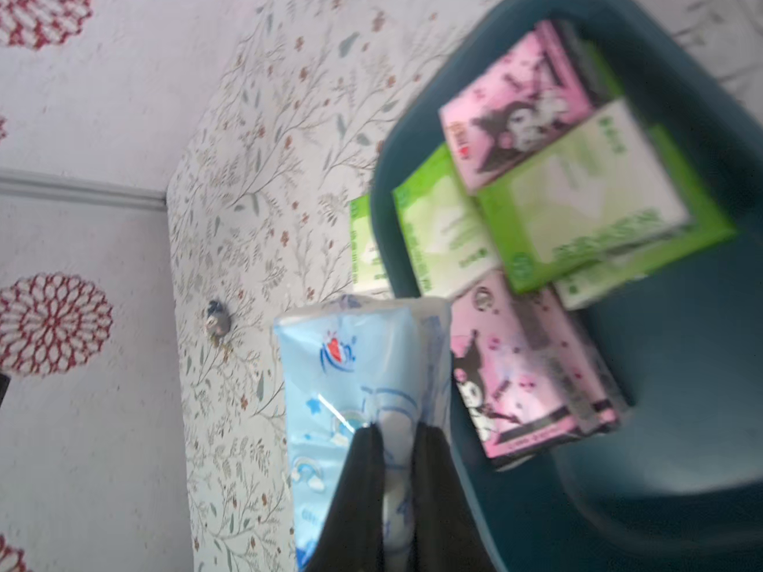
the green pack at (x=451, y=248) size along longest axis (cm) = 7.1
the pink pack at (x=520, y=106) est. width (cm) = 6.8
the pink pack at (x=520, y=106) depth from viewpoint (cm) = 18.0
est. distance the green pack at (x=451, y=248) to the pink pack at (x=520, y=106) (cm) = 7.3
